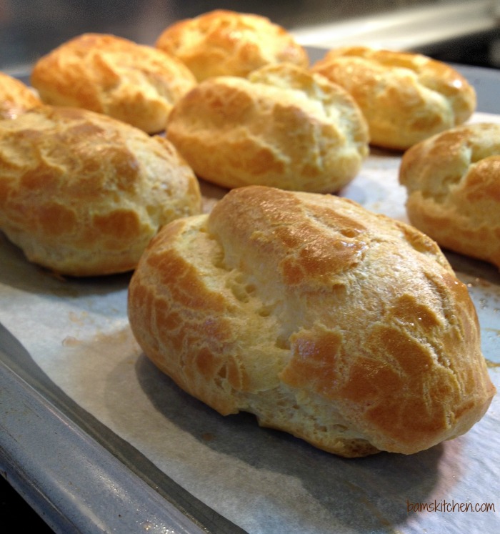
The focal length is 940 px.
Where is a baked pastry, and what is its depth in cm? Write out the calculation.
Location: (313, 323)
Endpoints: (142, 260), (493, 389)
Size in pixels = sqrt((493 - 142)^2 + (389 - 260)^2) = 374 px
Physical size: about 8.2 cm
Depth = focal length * physical size / size in pixels = 940 * 8.2 / 374 = 20.6 cm
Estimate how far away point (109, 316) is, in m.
0.259
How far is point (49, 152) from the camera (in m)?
0.271
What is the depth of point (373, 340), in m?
0.197
